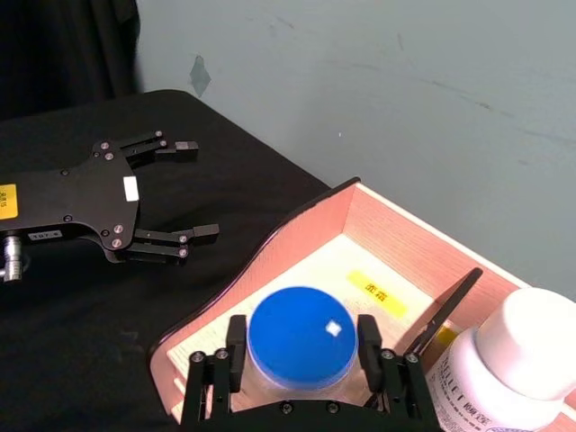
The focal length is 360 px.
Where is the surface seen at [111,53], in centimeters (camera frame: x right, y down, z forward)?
(-37.1, -34.5, 74.5)

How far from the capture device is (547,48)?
0.275 metres

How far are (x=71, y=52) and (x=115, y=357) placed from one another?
2.309 feet

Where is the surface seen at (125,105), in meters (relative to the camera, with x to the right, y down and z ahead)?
(-0.292, -0.201, 0.641)

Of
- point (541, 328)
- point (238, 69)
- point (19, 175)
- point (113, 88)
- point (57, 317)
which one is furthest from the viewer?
point (113, 88)

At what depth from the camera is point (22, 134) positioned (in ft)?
1.772

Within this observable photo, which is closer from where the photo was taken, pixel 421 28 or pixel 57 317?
pixel 57 317

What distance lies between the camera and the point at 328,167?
0.505 meters

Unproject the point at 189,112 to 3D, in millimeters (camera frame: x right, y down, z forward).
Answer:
(-175, -188, 643)

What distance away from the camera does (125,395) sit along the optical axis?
0.890ft

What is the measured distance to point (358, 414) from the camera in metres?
0.102

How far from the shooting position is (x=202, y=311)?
223mm

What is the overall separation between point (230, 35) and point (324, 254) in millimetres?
420

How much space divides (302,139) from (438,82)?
217 mm

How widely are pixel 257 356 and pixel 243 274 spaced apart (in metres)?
0.091

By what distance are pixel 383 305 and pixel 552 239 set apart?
0.195 metres

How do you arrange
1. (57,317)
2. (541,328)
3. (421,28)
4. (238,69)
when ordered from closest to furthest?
1. (541,328)
2. (57,317)
3. (421,28)
4. (238,69)

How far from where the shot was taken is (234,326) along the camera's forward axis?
0.501 ft

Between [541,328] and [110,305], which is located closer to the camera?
[541,328]

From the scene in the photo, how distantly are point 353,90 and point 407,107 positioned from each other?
0.240 ft

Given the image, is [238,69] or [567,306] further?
[238,69]

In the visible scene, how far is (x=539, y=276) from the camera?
350 millimetres

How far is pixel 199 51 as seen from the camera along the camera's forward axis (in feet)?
2.059
